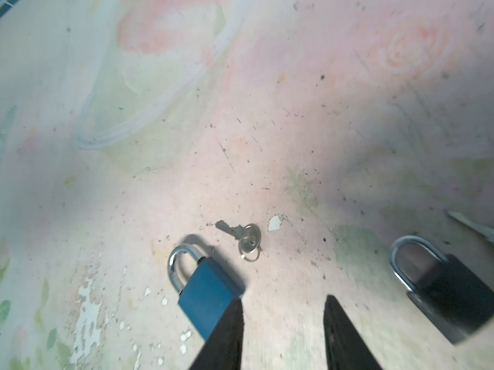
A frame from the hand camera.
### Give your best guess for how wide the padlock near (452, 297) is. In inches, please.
1.2 in

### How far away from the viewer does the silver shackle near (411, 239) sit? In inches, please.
5.3 in

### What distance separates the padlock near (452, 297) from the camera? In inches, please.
4.5 in

